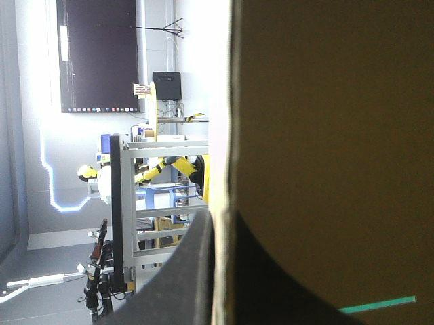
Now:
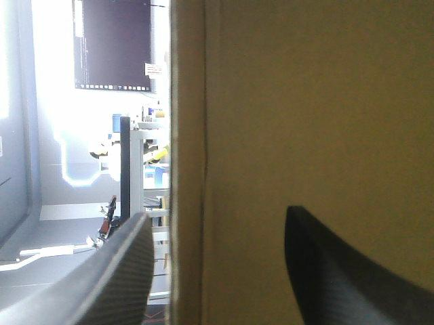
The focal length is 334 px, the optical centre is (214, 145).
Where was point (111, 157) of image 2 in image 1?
[101, 179]
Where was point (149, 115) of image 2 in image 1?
[138, 135]
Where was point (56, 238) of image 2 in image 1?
[45, 268]
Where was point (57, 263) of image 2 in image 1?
[47, 293]
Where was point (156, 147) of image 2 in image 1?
[147, 168]
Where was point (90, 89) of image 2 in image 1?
[77, 112]
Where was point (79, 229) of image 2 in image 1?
[69, 256]
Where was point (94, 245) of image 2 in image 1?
[86, 272]
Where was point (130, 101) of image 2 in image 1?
[118, 122]
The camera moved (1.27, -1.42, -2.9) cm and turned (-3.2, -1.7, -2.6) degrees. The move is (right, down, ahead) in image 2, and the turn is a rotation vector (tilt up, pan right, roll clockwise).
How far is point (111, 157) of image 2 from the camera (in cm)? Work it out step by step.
In image 1: (101, 179)
Lens distortion: small
With the camera's turn undone = (101, 179) rotated by (3.2, 1.7, 2.6) degrees = (111, 155)
Shift in y = 155 - 157 = -2 px, too small to triangulate
Estimated depth ≈ 226.3 cm
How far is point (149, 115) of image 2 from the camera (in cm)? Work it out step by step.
In image 1: (138, 135)
Lens distortion: small
With the camera's turn undone = (138, 135) rotated by (3.2, 1.7, 2.6) degrees = (149, 113)
Shift in y = 113 - 115 = -2 px, too small to triangulate
Estimated depth ≈ 318.9 cm
